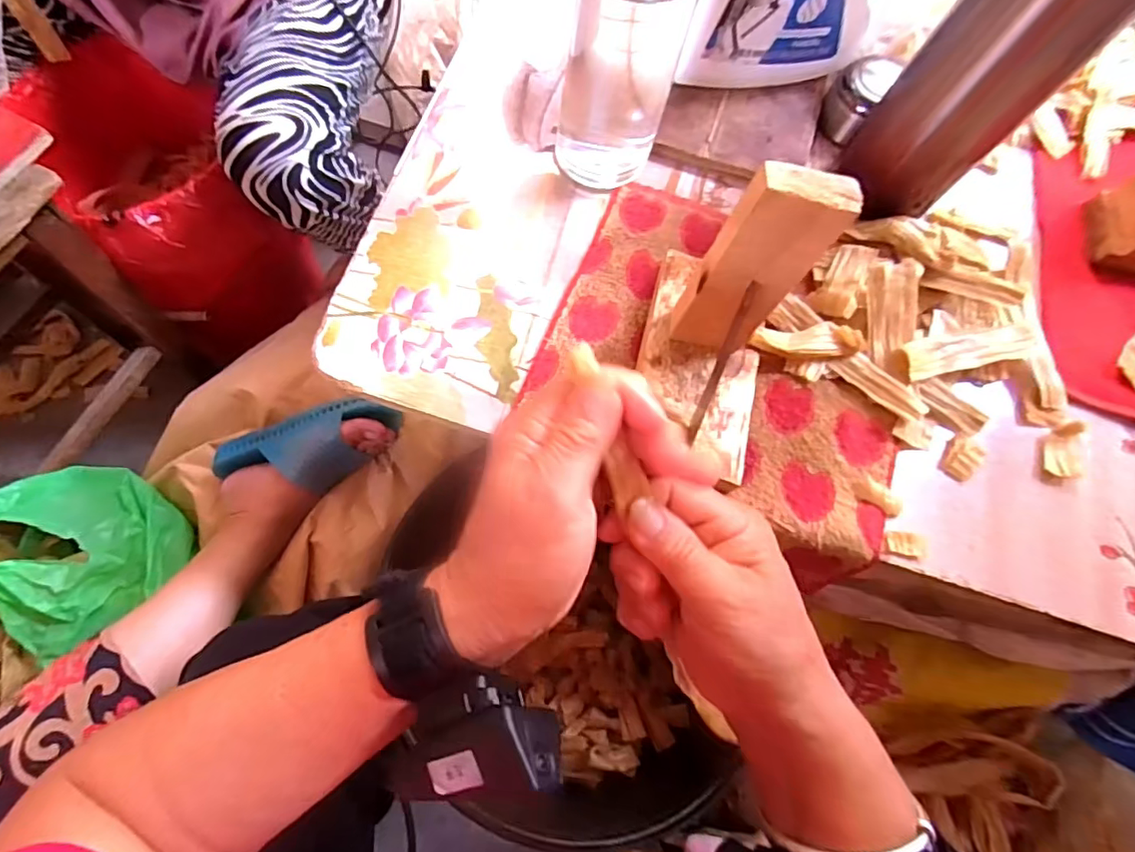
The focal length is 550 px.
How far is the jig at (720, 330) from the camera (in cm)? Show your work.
Endpoints: (852, 179), (721, 478)
Physical span: about 17.4 cm
Apparent span = sqrt((852 - 721)^2 + (478 - 179)^2) = 326 px
Depth = focal length * physical span / apparent span = 550 * 17.4 / 326 = 29.4 cm
